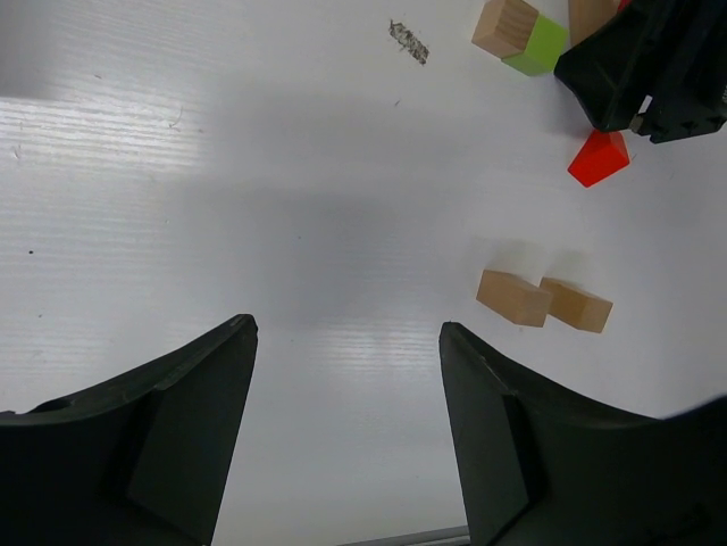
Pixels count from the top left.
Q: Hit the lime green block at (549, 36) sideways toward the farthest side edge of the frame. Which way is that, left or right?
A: left
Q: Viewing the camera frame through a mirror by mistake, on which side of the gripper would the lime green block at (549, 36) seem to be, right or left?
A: left
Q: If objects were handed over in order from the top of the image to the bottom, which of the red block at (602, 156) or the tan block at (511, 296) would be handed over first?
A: the red block
